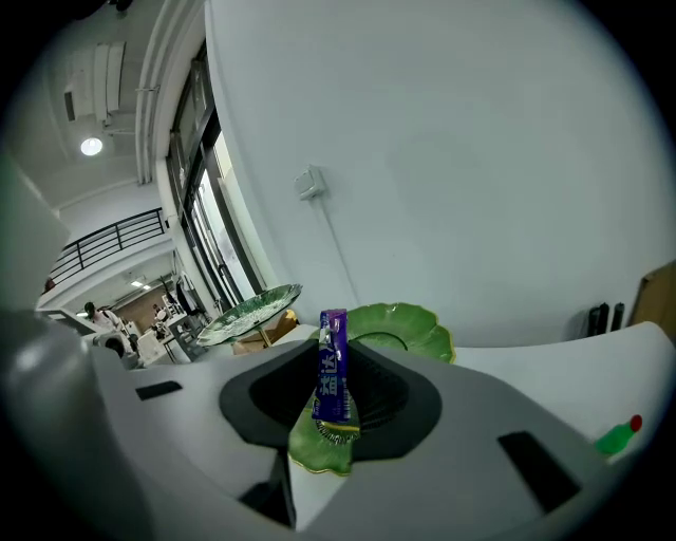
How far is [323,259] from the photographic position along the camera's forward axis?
0.564 metres

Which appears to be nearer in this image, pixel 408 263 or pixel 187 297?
pixel 408 263

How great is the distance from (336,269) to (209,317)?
395.3 cm

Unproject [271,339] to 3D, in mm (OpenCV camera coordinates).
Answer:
(-280, 330, 643)

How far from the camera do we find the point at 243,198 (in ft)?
2.125

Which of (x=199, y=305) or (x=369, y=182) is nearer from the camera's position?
(x=369, y=182)

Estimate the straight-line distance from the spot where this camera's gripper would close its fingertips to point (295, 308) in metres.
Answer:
0.708

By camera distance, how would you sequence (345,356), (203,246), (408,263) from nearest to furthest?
(345,356) < (408,263) < (203,246)

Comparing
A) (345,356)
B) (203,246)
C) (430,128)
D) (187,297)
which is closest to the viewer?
(345,356)

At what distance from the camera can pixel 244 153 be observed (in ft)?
1.856

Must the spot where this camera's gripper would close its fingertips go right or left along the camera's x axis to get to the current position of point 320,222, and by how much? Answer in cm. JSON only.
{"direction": "left", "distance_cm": 4.1}

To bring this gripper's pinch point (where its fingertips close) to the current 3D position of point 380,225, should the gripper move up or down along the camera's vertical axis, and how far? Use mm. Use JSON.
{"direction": "up", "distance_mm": 161}

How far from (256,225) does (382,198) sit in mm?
561

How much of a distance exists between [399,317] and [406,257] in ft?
0.734

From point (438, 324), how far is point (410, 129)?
0.405 meters

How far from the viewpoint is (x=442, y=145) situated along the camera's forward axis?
0.859 feet

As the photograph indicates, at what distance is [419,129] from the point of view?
0.885 ft

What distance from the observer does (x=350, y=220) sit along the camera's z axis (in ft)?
1.508

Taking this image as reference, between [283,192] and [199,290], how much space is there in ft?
12.586

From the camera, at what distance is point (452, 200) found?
298mm

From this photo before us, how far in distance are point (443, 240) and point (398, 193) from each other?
0.158m

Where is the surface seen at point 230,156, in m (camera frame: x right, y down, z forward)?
(-0.500, -0.522, 0.596)

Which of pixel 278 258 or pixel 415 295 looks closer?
pixel 415 295

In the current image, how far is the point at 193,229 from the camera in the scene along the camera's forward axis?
231.5cm

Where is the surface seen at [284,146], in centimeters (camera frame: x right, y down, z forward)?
(-17.5, -41.4, 46.4)

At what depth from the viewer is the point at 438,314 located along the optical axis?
1.344 ft

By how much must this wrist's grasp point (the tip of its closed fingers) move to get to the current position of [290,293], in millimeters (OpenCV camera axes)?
(-61, -10, 131)
